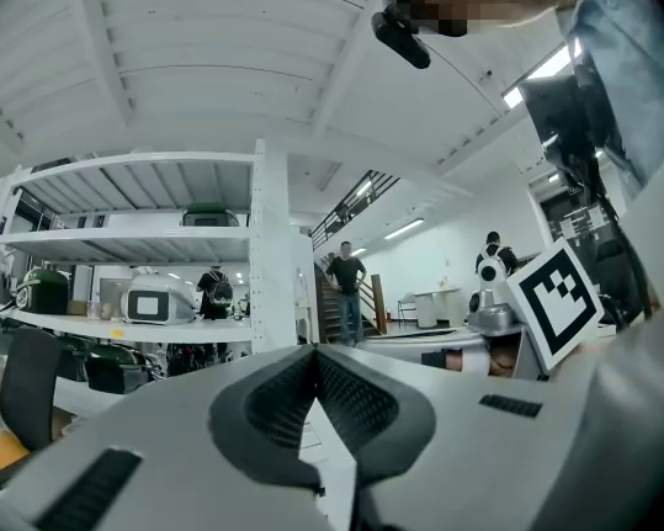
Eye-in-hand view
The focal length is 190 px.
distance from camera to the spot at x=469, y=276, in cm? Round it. Maybe 321 cm.
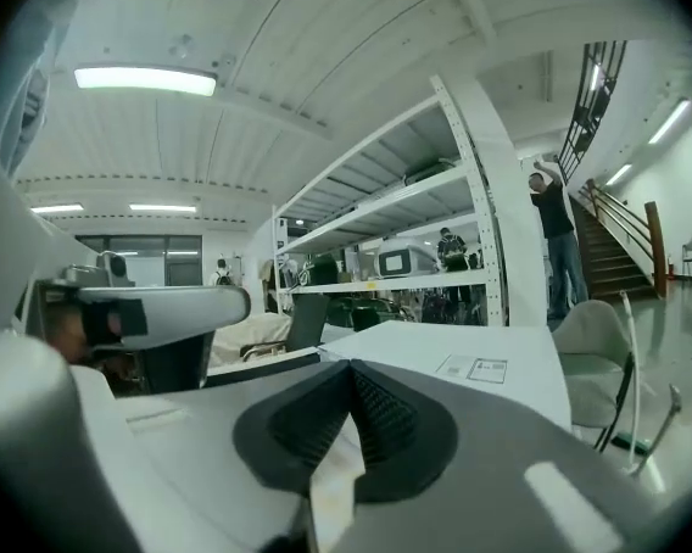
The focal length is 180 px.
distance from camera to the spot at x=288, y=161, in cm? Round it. Maybe 239 cm.
